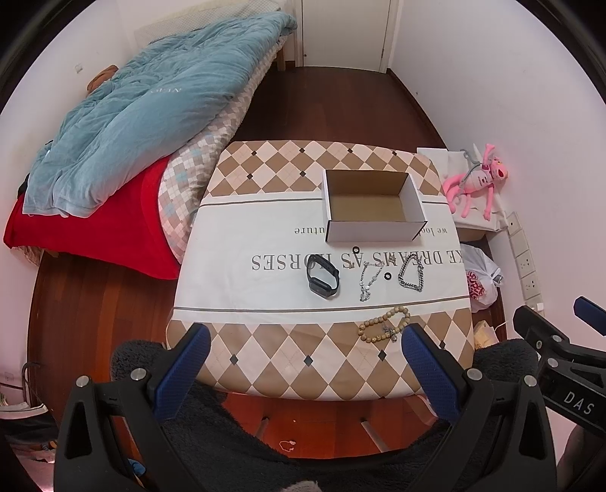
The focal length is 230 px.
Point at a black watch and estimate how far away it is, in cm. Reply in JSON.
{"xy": [318, 286], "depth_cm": 36.6}
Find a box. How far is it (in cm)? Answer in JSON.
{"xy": [367, 205], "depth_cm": 46.3}
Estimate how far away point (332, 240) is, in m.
0.422
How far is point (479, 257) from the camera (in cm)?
73.4
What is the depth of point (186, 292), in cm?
38.8
